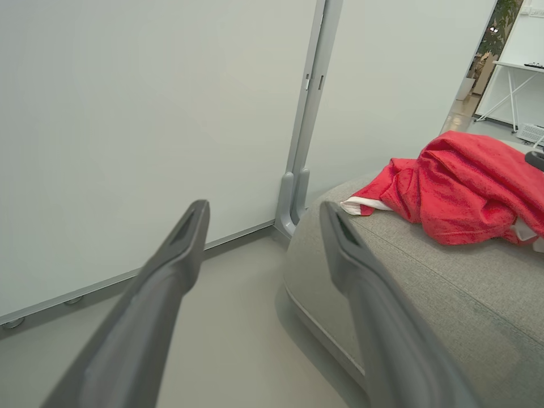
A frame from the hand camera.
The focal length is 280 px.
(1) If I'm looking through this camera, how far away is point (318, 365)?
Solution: Point (318, 365) sits about 57.2 cm away.
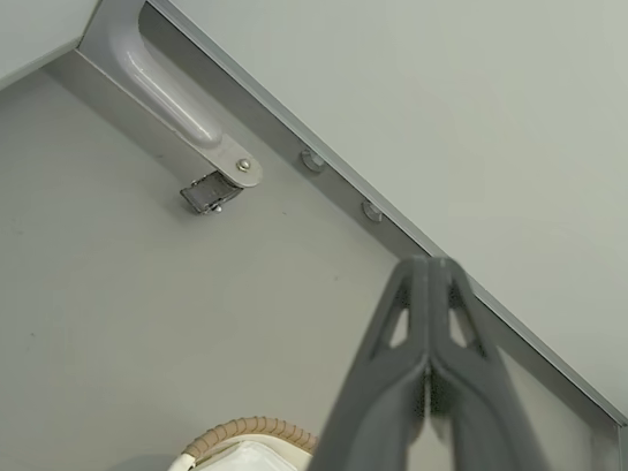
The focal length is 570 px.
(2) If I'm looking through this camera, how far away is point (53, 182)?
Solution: Point (53, 182) sits about 56.7 cm away.
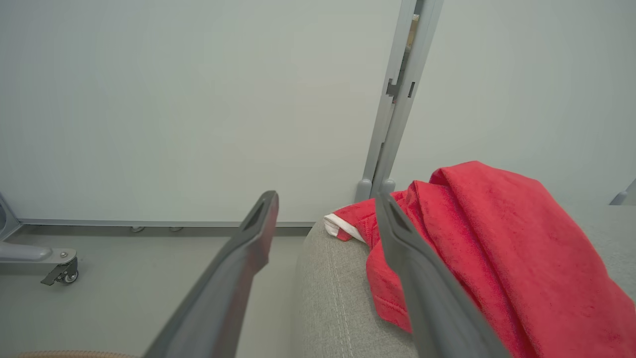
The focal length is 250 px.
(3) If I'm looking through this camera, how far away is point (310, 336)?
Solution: Point (310, 336) sits about 26.8 cm away.
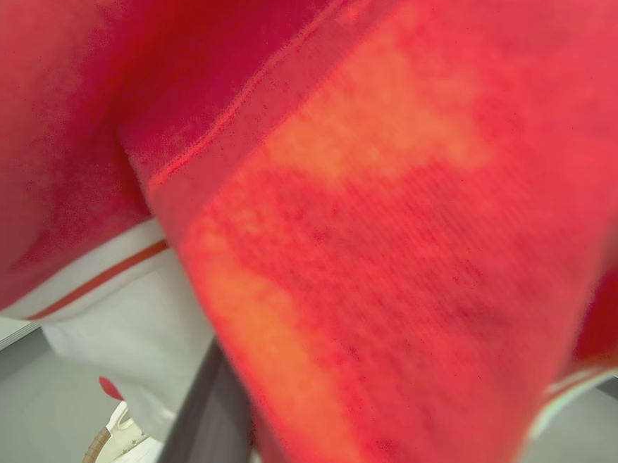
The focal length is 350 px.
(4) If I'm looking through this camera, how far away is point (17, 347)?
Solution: Point (17, 347) sits about 53.7 cm away.
